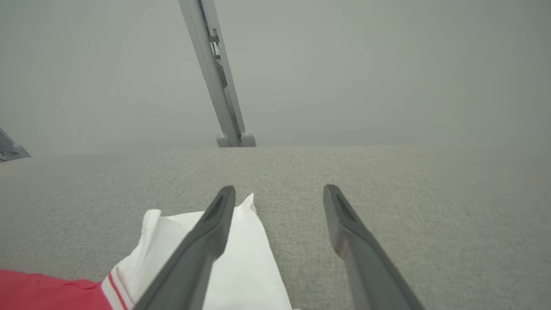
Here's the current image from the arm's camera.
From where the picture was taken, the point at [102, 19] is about 50.9 centimeters away.
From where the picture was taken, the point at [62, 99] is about 68.0 centimeters away.
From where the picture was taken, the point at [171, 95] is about 59.6 centimeters away.
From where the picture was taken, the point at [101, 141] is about 76.2 centimeters away.
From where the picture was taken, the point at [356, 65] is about 46.9 centimeters away.
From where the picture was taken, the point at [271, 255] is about 15.6 centimeters away.
